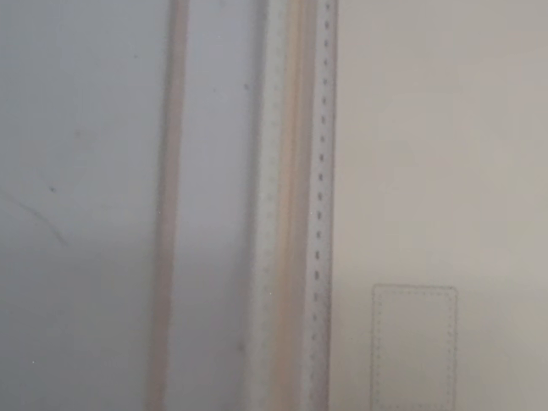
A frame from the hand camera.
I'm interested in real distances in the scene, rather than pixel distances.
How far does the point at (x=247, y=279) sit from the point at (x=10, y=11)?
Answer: 0.055 meters.
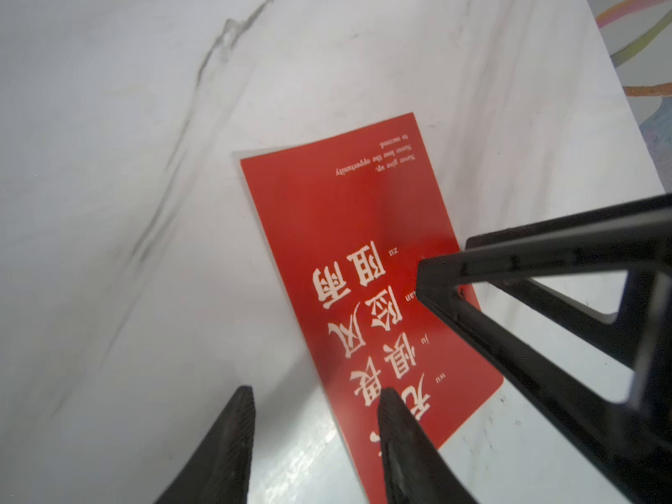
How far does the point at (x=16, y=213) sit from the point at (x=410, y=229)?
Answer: 0.141 meters.
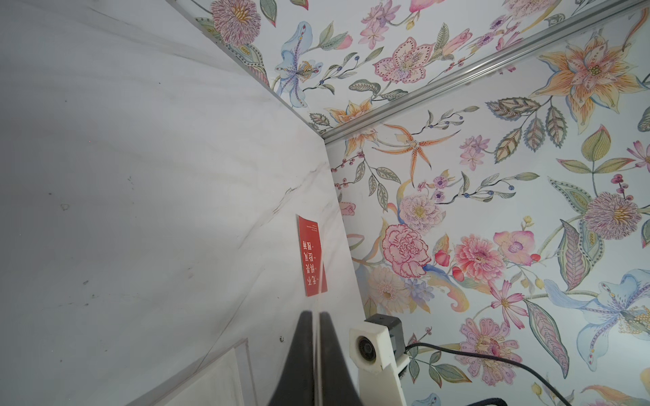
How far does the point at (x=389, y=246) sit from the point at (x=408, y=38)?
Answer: 0.530 meters.
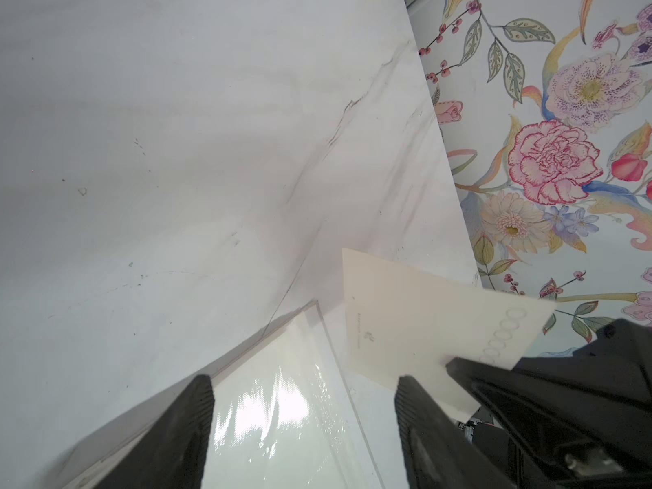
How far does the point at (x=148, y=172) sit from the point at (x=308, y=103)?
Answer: 0.200 meters.
